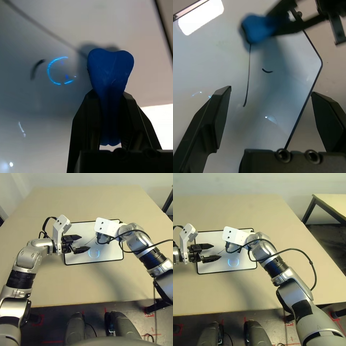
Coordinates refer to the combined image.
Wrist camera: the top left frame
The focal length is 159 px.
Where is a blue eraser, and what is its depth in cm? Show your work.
Position in the image: (110, 81)
Edge pixels: (102, 145), (111, 51)
Span in pixels = √((111 − 102)² + (145 − 51)²) = 94 px
Real span ≈ 7.3 cm
Distance = focal length × real span / span in pixels = 159 × 7.3 / 94 = 12.3 cm
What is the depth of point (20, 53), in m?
0.137
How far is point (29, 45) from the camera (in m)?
0.138
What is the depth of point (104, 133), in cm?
11.9
